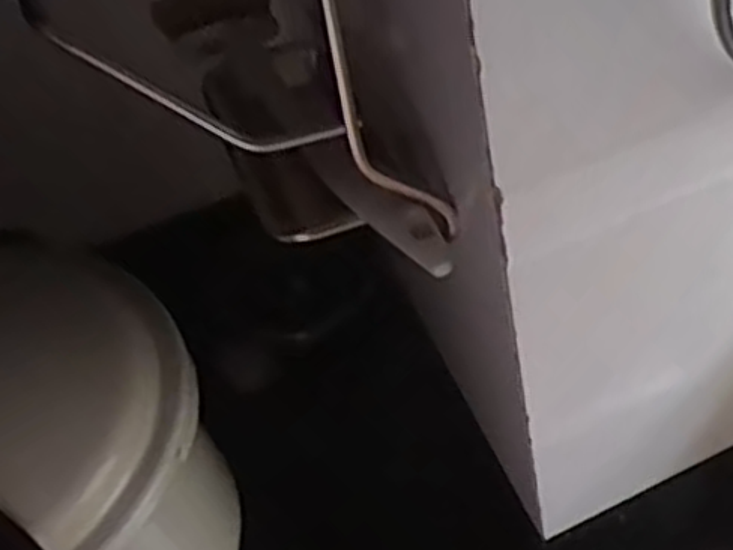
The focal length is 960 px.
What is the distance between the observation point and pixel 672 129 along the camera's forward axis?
41.5 cm

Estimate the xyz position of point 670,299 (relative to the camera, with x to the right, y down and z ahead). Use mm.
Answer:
(161, 12, 490)

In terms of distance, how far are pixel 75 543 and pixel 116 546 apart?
19mm

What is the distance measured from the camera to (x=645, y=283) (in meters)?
0.471

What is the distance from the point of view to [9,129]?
70.1 centimetres

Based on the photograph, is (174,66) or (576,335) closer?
(576,335)

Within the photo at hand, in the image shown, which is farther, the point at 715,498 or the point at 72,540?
the point at 715,498

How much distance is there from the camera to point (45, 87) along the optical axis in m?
0.663

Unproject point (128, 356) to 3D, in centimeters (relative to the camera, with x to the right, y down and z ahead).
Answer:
(-14.2, 5.4, 64.5)

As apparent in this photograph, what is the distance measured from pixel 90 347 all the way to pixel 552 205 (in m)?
0.358

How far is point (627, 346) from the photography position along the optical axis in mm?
497

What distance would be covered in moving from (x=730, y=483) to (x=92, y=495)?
1.397 ft

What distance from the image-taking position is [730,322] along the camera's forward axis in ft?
1.710

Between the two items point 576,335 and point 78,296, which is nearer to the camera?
point 576,335

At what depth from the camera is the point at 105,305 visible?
653 millimetres

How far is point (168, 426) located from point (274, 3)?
0.918 ft

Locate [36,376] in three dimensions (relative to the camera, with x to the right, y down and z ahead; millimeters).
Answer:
(-199, 67, 657)

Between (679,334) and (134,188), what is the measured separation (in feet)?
1.588

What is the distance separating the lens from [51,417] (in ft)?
2.123

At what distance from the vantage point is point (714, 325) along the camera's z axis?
1.697 feet

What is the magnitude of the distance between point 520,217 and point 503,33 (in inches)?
3.51
